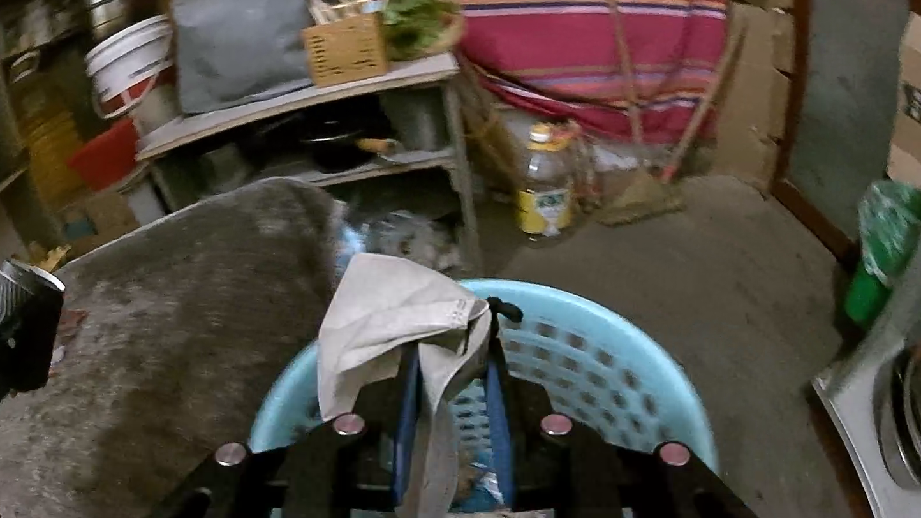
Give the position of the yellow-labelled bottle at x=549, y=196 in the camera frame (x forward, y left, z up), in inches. (40.0, -10.4, 5.5)
